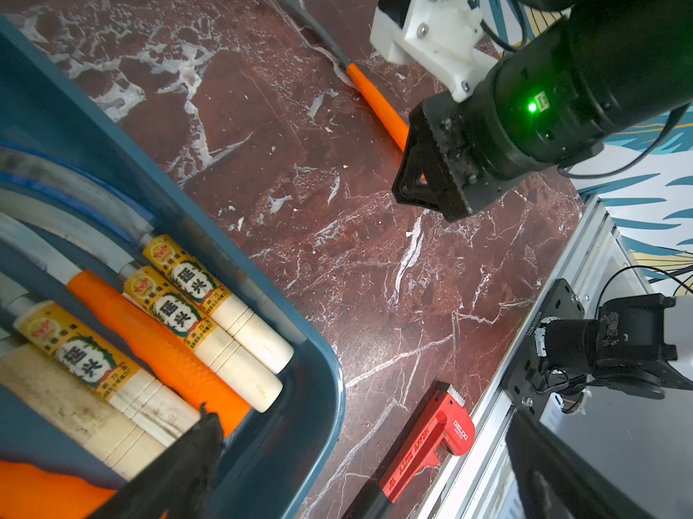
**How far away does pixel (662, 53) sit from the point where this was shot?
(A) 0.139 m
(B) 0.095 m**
B

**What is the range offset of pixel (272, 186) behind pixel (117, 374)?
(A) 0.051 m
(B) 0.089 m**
B

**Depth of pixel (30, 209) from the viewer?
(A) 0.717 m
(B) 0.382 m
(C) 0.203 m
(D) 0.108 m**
C

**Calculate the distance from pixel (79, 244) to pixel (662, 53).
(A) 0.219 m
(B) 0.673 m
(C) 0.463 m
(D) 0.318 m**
D

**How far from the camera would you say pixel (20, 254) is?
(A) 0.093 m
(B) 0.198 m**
B

